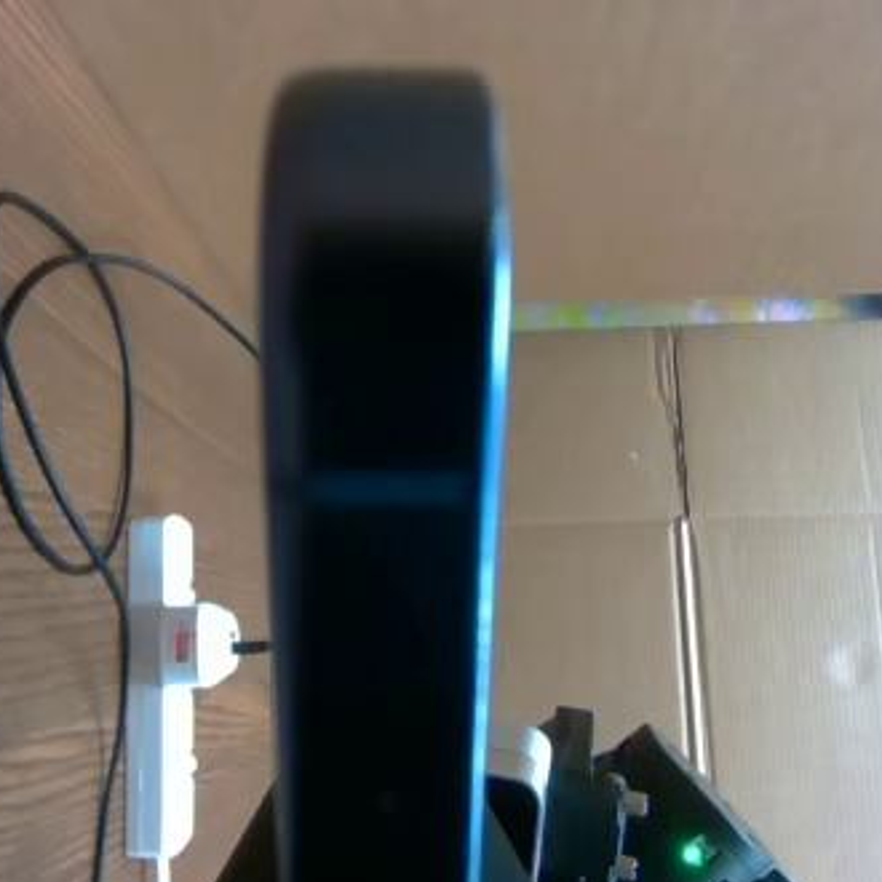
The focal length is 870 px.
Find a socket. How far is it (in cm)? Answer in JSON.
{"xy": [161, 701], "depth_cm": 52.2}
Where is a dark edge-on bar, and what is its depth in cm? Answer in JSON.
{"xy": [388, 455], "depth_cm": 5.2}
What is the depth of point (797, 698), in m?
0.875
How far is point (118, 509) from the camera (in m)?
0.528
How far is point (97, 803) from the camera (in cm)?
47.9
